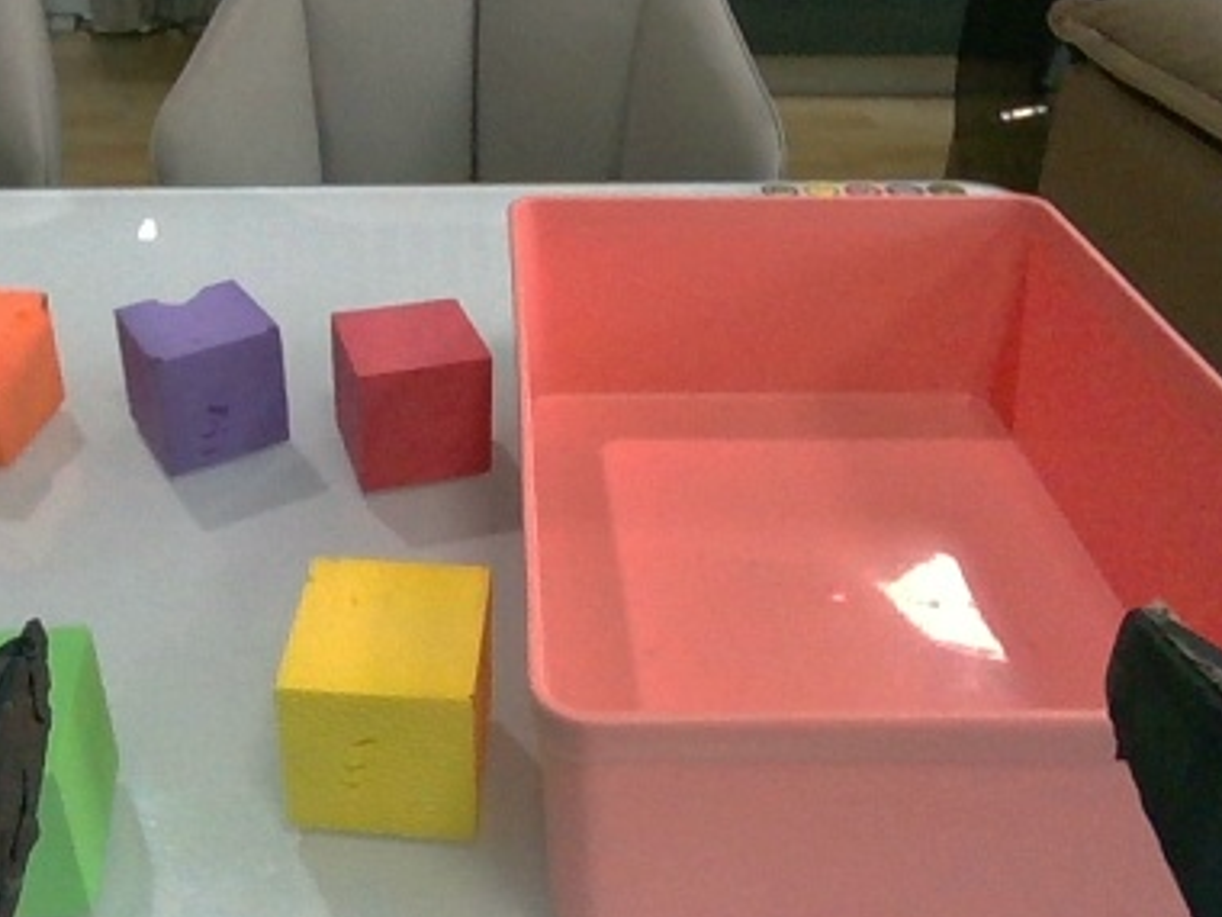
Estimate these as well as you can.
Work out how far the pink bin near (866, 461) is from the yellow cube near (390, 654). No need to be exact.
Approximately 29 centimetres.
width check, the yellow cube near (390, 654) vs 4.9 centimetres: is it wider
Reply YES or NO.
YES
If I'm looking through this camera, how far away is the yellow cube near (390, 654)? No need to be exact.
The yellow cube near (390, 654) sits about 39 centimetres away.
